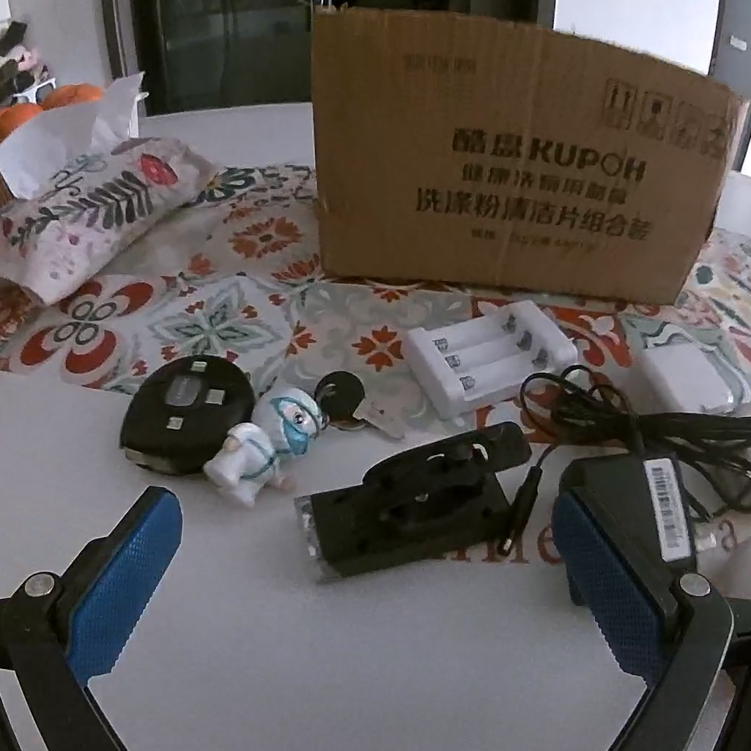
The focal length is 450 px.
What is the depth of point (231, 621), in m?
0.131
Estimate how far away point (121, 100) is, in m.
0.277
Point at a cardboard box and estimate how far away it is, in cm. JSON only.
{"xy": [479, 150], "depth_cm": 18.6}
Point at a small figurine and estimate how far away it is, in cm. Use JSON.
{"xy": [288, 418], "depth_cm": 16.2}
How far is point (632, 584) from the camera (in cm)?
6.5
